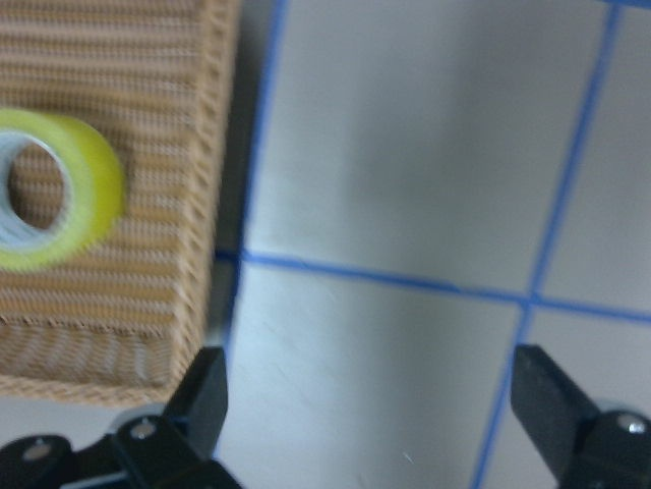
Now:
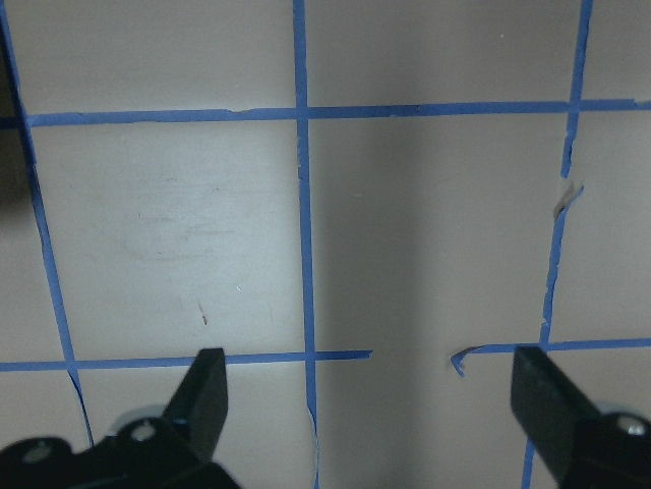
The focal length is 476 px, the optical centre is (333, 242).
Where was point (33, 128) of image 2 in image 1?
[247, 264]
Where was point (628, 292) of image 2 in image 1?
out of view
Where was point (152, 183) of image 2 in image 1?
[351, 338]
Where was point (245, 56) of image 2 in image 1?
[485, 234]
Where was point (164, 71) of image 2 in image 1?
[398, 234]
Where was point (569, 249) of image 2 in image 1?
out of view
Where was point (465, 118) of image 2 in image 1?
out of view
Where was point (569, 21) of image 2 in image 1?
out of view
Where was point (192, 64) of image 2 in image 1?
[429, 232]
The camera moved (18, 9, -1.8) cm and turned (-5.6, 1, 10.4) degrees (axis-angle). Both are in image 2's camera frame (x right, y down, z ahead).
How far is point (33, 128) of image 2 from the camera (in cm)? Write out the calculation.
Same point in image 1: (247, 264)
Lens distortion: small
Without the rotation = (247, 264) rotated by (5.6, -1, -10.4) degrees = (240, 234)
Shift in x = 240 - 33 = 207 px
Pixels from centre = 240 - 333 = -93 px
Depth = (focal length · move right - pixels from centre · move ahead) / shift = (476 · 18 - (-93) · (-1.8)) / 207 = (8568 - 167.4) / 207 = 8400.6 / 207 = 40.6 cm
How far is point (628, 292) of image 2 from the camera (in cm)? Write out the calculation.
Same point in image 1: out of view, so can't triangulate
Depth ≈ 47.2 cm
